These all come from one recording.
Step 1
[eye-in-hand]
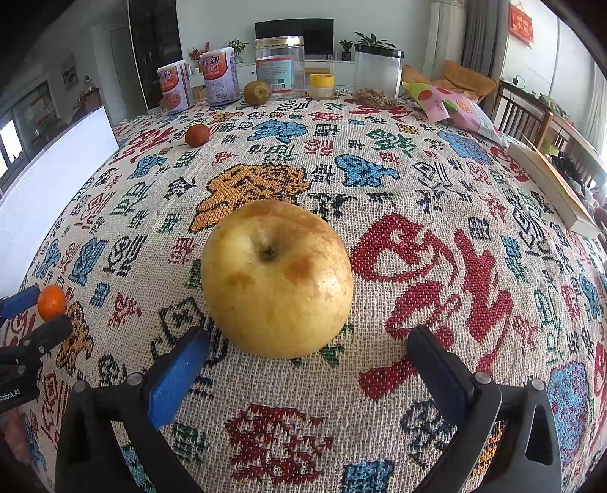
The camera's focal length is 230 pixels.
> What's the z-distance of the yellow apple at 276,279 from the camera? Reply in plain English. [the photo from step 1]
It's 2.9 inches away.
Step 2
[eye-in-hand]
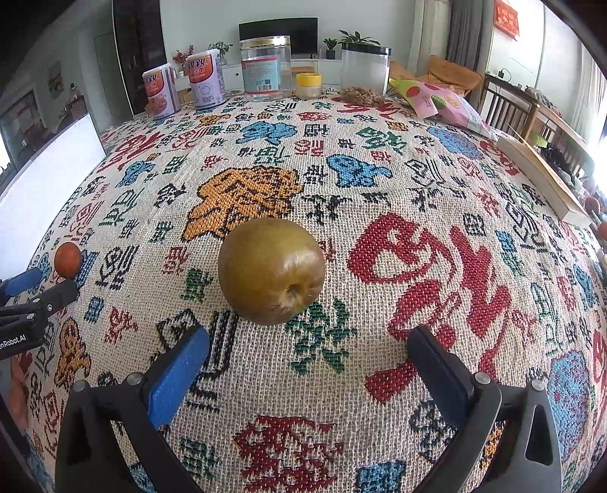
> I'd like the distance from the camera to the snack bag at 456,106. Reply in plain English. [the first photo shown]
I'd say 10.4 inches.
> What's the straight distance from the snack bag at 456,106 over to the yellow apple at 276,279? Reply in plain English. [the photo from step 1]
About 16.4 inches apart.
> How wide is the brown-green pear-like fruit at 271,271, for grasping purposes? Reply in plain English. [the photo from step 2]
Roughly 1.8 inches.
